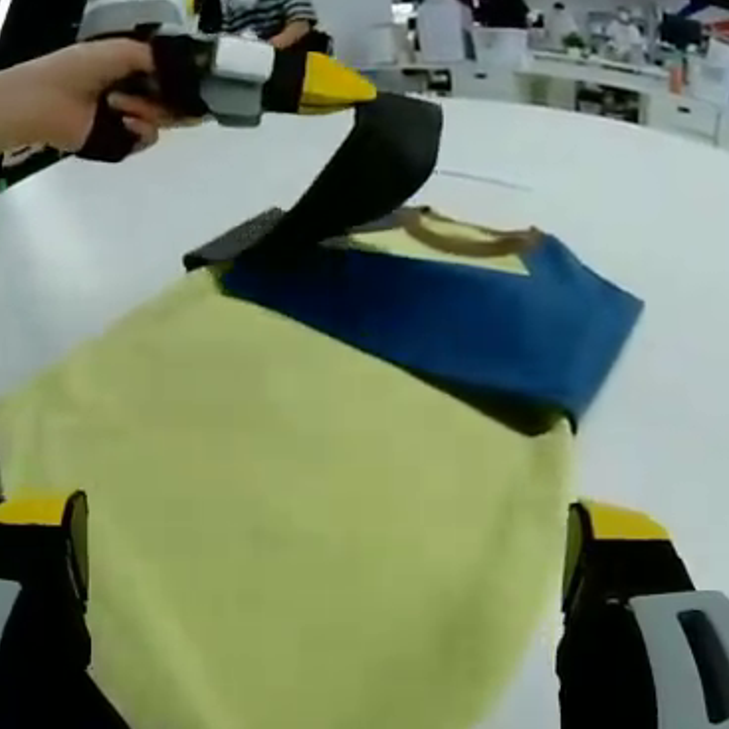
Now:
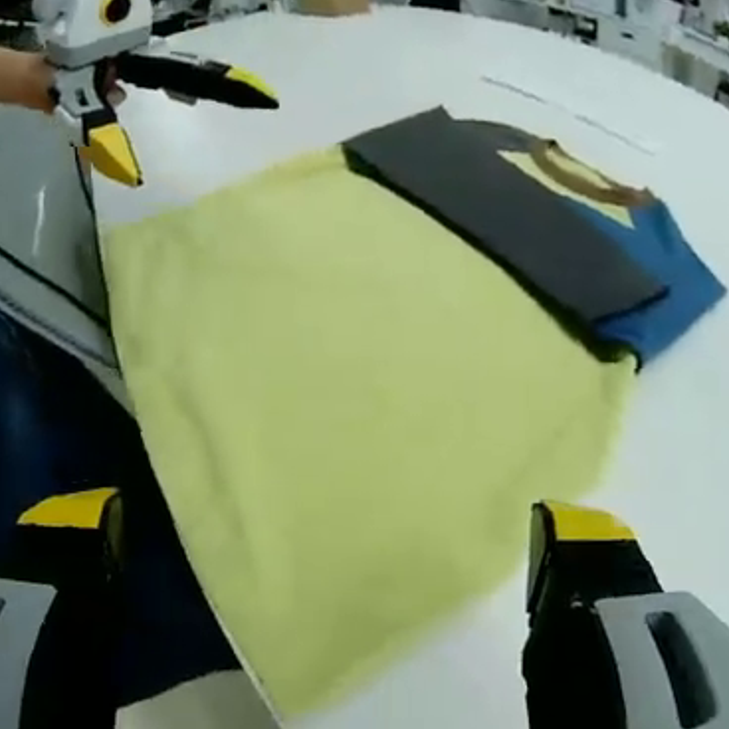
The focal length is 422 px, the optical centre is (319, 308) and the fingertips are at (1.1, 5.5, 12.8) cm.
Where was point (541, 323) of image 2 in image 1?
[456, 412]
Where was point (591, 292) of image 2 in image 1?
[501, 360]
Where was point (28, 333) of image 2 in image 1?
out of view
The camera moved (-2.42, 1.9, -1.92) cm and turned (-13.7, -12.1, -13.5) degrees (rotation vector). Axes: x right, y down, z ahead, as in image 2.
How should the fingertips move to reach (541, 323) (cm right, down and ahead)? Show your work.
Same point in image 1: (456, 412)
Lens distortion: too large to triangulate
Depth by eye ≈ 22.5 cm
Right of the camera ≈ 13.2 cm
Down from the camera ≈ 0.9 cm
Offset = (right, down, depth) - fingertips = (13.2, 0.9, 22.5) - (1.1, 5.5, 12.8) = (12.1, -4.6, 9.7) cm
Between the fingers? no
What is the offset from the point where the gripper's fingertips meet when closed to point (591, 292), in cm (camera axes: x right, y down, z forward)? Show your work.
Same point in image 1: (501, 360)
Lens distortion: too large to triangulate
Depth by eye ≈ 22.4 cm
Right of the camera ≈ 17.0 cm
Down from the camera ≈ -1.0 cm
Offset = (right, down, depth) - fingertips = (17.0, -1.0, 22.4) - (1.1, 5.5, 12.8) = (15.9, -6.5, 9.6) cm
Between the fingers? no
